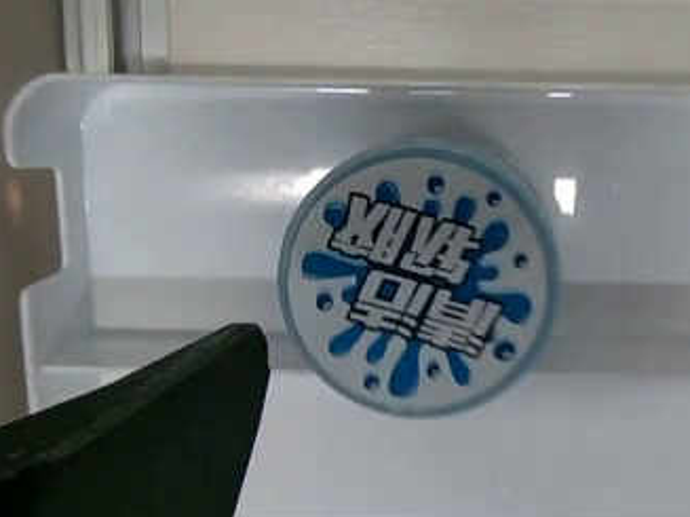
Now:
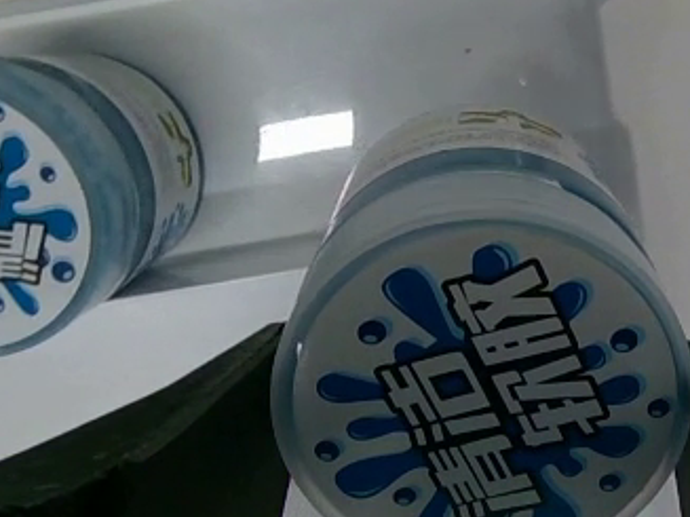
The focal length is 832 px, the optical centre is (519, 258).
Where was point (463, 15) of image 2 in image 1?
out of view
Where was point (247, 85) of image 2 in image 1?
[606, 191]
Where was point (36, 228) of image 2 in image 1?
[493, 308]
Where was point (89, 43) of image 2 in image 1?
[473, 126]
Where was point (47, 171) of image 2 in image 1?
[520, 258]
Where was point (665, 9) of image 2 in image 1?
out of view
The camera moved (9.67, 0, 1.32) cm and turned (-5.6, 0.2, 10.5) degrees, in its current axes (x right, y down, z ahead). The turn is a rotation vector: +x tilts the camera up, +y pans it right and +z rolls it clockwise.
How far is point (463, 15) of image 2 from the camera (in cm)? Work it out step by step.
Same point in image 1: out of view, so can't triangulate
Estimated depth ≈ 23.4 cm
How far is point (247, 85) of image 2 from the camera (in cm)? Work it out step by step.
Same point in image 1: (606, 191)
Lens distortion: small
Without the rotation = (606, 191) rotated by (5.6, -0.2, -10.5) degrees = (583, 94)
Parallax in x = 583 - 247 = 336 px
Pixels from centre = 583 - 519 = 64 px
Depth = (focal length × move right - pixels from centre × move ahead) / parallax = (832 × 9.67 - 64 × 1.32) / 336 = (8045.44 - 84.48) / 336 = 7960.96 / 336 = 23.7 cm
